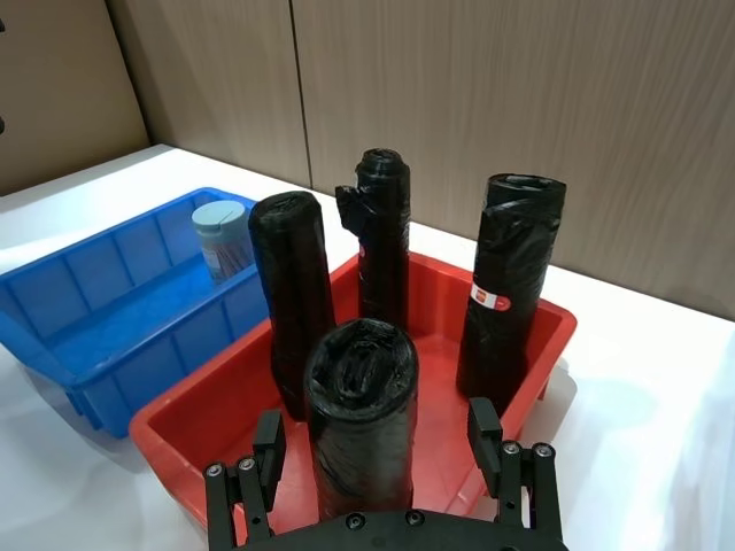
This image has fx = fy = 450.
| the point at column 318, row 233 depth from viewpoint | 25.6 centimetres |
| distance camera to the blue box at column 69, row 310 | 41.8 centimetres |
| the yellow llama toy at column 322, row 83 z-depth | not visible |
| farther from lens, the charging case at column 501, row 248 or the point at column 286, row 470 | can't see any charging case |
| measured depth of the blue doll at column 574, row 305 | not in the image |
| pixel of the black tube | column 362, row 402 |
